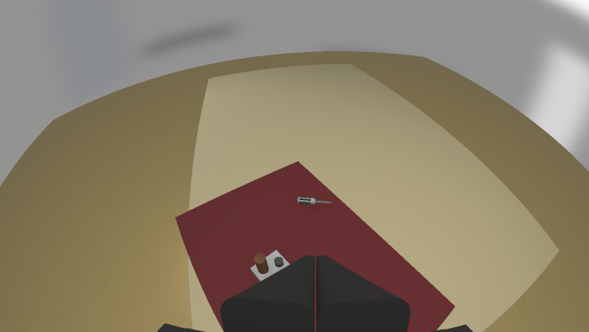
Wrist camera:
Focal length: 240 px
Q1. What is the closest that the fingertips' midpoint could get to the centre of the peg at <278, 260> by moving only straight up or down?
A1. Approximately 14.4cm

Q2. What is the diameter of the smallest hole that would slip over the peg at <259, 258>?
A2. Approximately 2.0cm

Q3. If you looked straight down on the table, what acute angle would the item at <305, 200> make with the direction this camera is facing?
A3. Approximately 80°

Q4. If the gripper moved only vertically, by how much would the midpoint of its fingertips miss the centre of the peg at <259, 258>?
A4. Approximately 14.6cm

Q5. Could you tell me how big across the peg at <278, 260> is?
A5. Approximately 1.6cm

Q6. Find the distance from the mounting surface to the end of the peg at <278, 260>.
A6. Approximately 1.1cm

